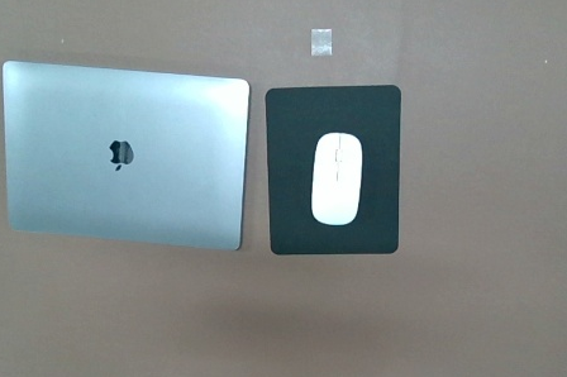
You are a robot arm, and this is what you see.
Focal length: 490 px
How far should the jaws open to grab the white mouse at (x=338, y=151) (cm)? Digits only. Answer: 6.1
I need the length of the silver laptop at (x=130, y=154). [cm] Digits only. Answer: 30.3
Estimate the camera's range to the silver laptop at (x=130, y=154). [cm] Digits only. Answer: 60.7
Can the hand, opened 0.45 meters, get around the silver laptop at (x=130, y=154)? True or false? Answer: True
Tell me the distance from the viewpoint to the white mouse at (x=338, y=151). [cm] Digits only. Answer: 60.4
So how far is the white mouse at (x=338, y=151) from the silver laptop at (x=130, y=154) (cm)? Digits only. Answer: 25.7
